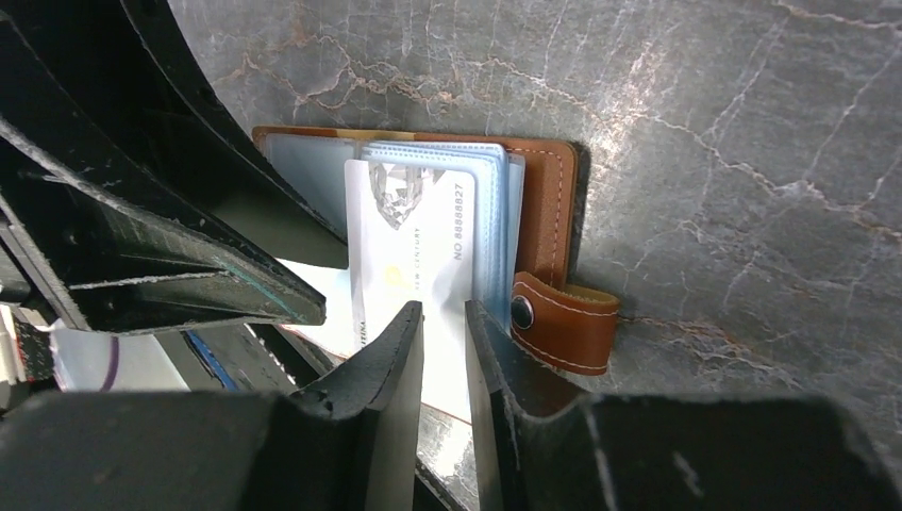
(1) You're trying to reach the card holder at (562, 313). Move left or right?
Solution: Hmm, right.
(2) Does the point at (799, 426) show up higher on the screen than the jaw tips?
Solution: No.
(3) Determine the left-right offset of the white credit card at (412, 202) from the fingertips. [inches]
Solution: 0.4 in left.
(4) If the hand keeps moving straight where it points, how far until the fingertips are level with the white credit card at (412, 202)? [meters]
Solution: Roughly 0.029 m ahead of the tips.
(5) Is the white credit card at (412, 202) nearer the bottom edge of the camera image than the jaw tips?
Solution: No.
